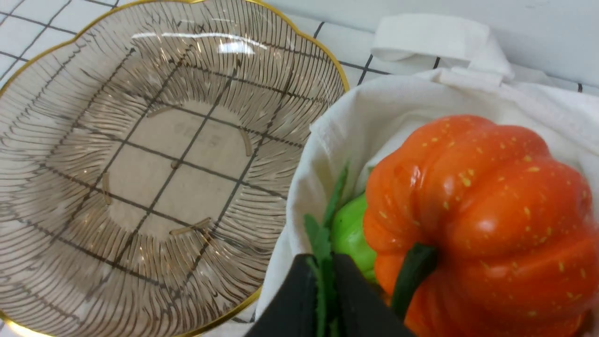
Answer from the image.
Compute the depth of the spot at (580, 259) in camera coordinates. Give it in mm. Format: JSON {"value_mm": 136}
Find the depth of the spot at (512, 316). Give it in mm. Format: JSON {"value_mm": 143}
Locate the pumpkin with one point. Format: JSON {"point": [482, 211]}
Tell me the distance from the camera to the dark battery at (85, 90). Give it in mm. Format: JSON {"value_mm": null}
